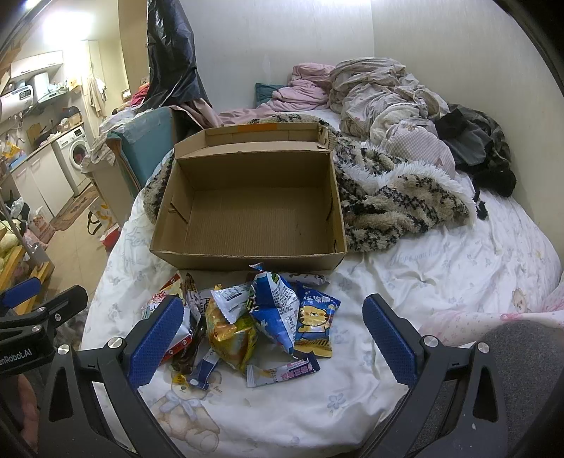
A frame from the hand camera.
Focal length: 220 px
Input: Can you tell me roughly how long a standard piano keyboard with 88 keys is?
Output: A standard 88-key piano keyboard is about 1.2 metres long.
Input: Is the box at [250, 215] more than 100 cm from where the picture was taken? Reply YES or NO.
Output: NO.
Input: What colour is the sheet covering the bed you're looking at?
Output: The sheet is mostly white.
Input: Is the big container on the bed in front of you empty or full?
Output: Empty.
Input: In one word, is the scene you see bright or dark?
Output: Bright
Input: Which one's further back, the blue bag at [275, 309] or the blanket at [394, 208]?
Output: The blanket.
